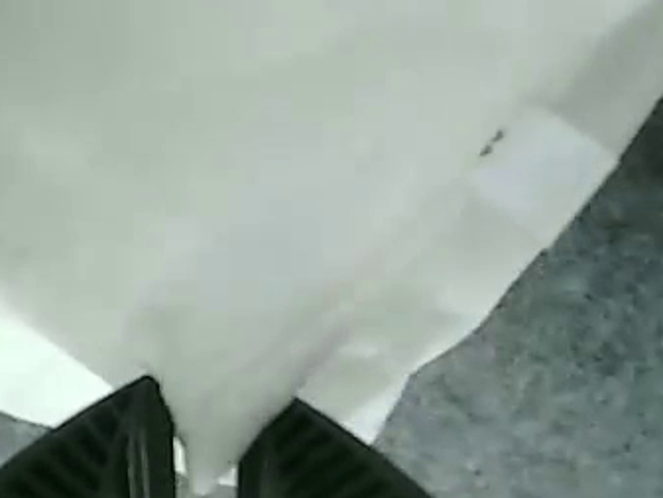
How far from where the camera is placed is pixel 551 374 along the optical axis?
0.540 ft

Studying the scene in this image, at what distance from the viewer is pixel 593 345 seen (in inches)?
6.44

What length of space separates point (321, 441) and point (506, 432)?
5.3 cm

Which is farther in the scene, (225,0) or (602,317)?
(602,317)

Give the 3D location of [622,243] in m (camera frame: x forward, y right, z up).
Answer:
(0.155, 0.048, 0.001)

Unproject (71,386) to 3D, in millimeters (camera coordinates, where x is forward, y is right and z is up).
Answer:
(156, -47, -25)

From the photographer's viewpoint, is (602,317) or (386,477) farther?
(602,317)

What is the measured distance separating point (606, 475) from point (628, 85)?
7.5 centimetres

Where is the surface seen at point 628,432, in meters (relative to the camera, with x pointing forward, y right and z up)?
(0.175, 0.055, -0.034)

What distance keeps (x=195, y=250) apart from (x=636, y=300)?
77mm

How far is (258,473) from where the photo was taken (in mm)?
128

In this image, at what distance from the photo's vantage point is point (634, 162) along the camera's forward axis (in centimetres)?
14.9

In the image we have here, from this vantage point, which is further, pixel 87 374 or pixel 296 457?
pixel 87 374

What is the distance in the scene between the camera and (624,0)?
0.151 meters

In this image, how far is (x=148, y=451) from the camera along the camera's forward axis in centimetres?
13.2

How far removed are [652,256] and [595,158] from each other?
20 millimetres

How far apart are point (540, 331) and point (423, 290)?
0.068ft

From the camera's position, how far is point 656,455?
0.179 metres

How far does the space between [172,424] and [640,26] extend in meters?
0.100

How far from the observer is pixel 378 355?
16.3 centimetres

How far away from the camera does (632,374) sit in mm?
169
